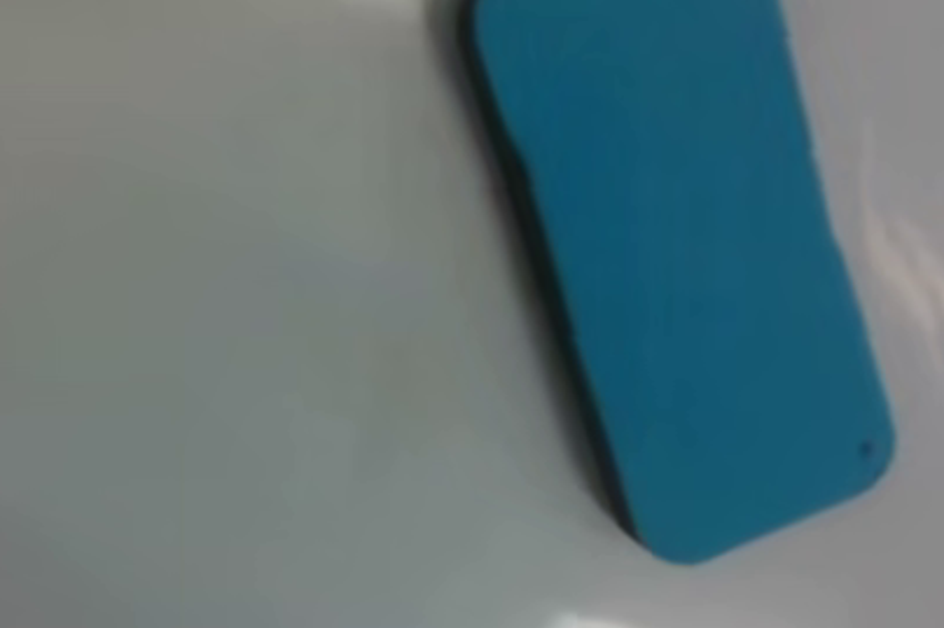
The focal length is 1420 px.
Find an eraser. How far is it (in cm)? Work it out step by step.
Location: (683, 215)
Opposite edges: (535, 274), (821, 180)
Size in pixels = sqrt((821 - 535)^2 + (274 - 180)^2) = 301 px
Physical size ≈ 5.1 cm
Distance from the camera = focal length * physical size / size in pixels = 1420 * 5.1 / 301 = 24.1 cm
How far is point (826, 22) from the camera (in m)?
0.235
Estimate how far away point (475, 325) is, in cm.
24.8
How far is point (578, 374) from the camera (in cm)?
25.2
